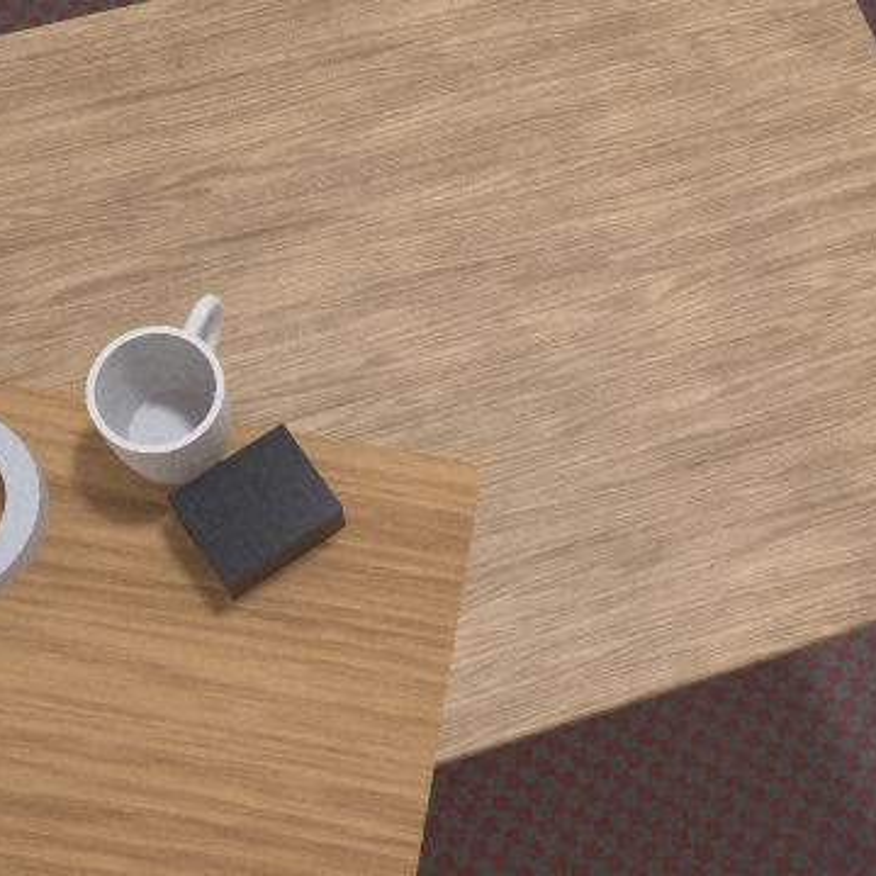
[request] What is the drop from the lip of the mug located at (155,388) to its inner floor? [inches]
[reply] 2.8 in
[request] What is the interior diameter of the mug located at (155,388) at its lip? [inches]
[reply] 2.6 in
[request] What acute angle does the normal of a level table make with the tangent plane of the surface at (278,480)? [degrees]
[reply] 90 deg
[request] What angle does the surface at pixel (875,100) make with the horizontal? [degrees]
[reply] 0 deg
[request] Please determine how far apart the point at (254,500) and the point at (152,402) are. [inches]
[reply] 4.1 in
